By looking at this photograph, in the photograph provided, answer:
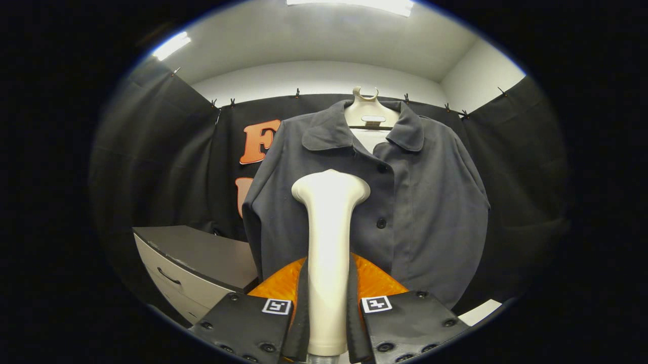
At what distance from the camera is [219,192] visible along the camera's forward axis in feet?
3.237

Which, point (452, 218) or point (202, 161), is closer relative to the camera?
point (452, 218)

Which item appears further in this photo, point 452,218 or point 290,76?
point 290,76

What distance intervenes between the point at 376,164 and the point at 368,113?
15.7 cm

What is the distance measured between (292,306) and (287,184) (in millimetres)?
227

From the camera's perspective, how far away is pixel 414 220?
0.240 metres

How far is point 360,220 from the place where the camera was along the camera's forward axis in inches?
9.77

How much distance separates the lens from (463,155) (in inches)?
9.86

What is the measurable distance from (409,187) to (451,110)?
4.548 feet

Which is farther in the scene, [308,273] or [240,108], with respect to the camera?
[240,108]

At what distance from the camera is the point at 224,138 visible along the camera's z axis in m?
1.023

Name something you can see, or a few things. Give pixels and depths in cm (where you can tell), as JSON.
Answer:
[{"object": "black cloth wall", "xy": [152, 151]}, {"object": "jacket", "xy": [415, 202], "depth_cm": 24.8}, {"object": "steamer", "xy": [329, 242]}, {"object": "pale hanger", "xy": [368, 108]}, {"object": "cabinet", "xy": [187, 263]}]

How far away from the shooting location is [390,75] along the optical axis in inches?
59.39

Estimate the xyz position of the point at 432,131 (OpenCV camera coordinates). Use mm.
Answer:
(226, -143, 288)

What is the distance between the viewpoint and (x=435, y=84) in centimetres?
153.9

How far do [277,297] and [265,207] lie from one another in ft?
0.562

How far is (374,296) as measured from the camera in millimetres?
74

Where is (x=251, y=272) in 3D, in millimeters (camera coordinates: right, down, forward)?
(-176, 221, 306)
